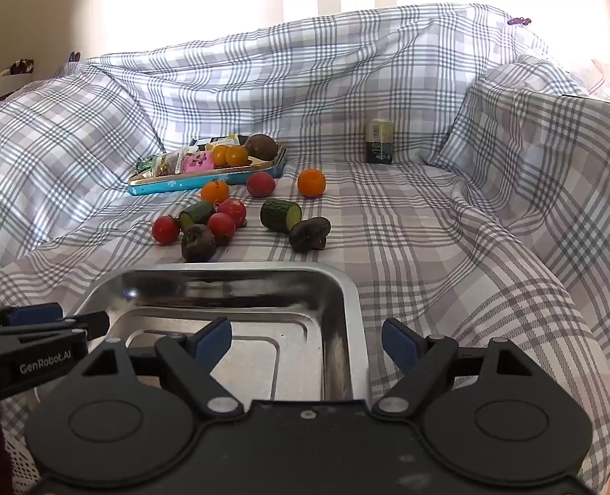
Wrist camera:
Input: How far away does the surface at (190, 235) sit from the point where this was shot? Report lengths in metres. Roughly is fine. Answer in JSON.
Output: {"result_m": 0.29}
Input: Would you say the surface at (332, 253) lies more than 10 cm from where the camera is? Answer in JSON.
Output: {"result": true}
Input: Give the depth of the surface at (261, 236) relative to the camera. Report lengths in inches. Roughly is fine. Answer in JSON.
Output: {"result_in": 13}
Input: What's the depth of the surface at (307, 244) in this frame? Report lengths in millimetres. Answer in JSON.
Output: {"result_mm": 289}
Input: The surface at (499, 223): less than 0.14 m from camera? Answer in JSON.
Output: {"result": false}
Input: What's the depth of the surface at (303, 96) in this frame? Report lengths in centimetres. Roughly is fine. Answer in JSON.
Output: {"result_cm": 57}
